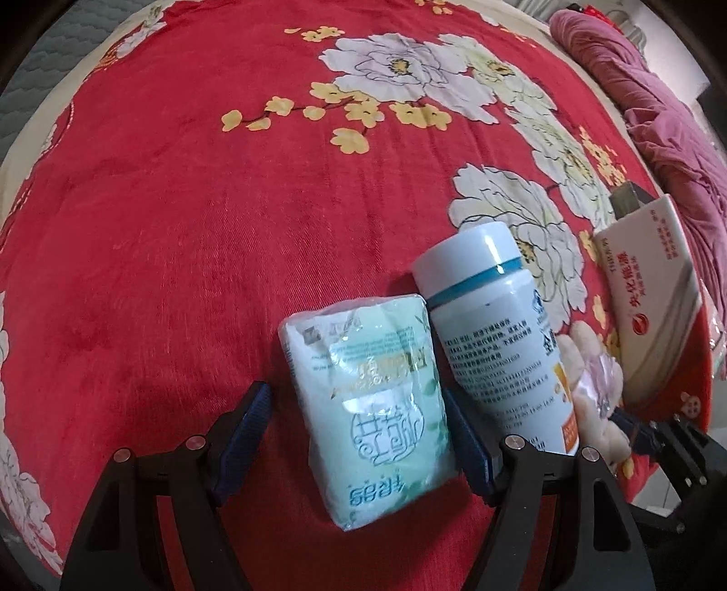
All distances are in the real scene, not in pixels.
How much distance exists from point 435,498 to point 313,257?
0.12 m

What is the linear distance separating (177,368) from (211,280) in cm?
4.0

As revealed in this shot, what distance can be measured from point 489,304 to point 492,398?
0.114ft

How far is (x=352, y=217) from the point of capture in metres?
0.13

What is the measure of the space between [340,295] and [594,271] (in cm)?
18.6

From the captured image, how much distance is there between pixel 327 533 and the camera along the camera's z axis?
0.294 ft

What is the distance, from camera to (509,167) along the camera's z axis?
0.15 metres

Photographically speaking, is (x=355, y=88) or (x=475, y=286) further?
(x=355, y=88)

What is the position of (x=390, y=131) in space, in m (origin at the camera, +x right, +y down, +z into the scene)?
(0.020, -0.110, 0.146)

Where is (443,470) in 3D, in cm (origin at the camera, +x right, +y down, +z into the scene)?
(3.0, 5.7, 8.5)

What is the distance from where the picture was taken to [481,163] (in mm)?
151

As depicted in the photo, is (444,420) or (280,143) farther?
(280,143)

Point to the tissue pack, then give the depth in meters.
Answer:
[370, 411], 0.080 meters

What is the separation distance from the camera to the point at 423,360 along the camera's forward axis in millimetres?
90

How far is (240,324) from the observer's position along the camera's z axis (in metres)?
0.11

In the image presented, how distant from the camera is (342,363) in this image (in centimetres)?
8.3

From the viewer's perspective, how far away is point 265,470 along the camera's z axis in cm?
9.4

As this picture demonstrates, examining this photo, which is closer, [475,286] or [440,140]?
[475,286]
